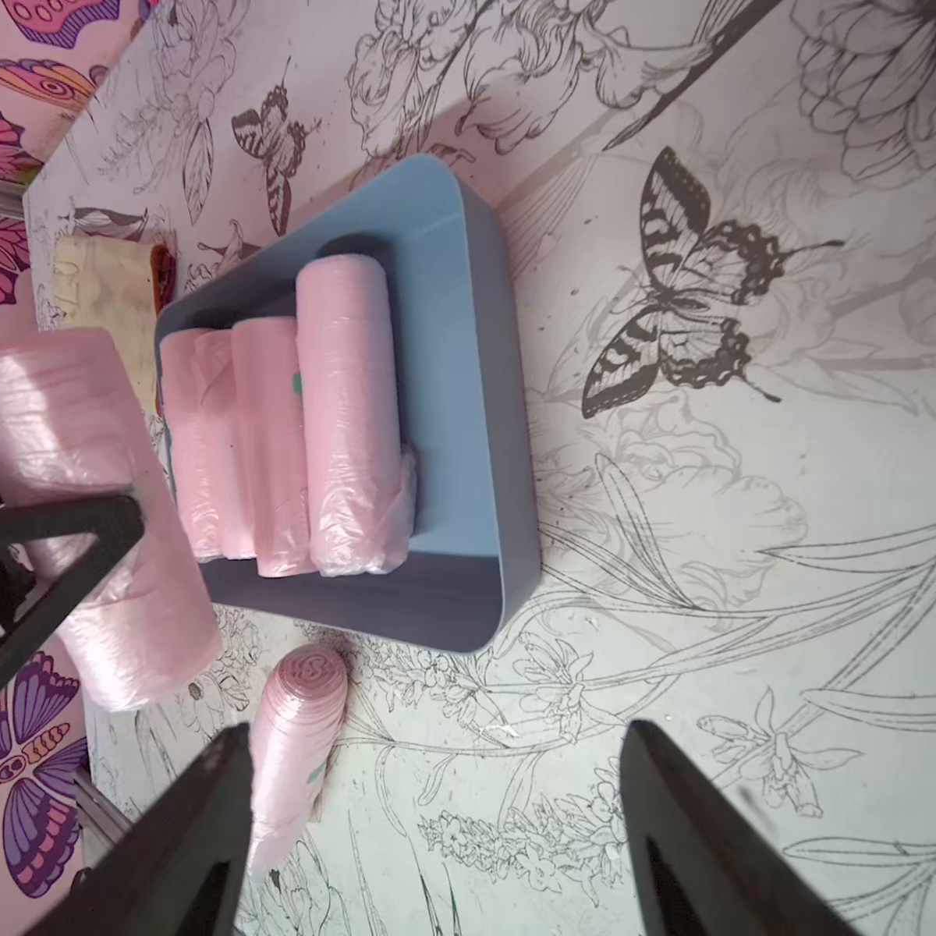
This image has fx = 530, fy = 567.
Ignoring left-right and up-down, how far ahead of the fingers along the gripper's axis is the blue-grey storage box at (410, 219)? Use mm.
About 200 mm, forward only.
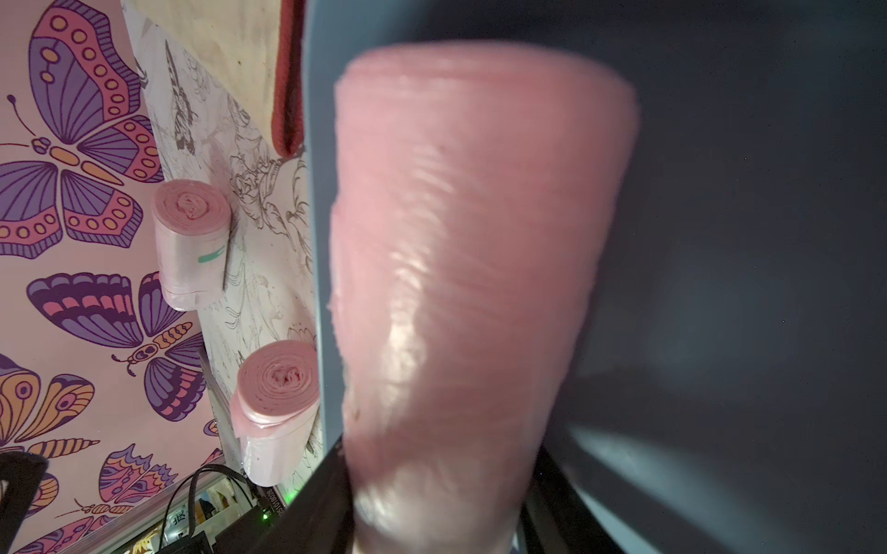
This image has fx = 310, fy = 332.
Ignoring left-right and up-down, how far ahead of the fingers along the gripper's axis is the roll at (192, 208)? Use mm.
About 155 mm, forward only.
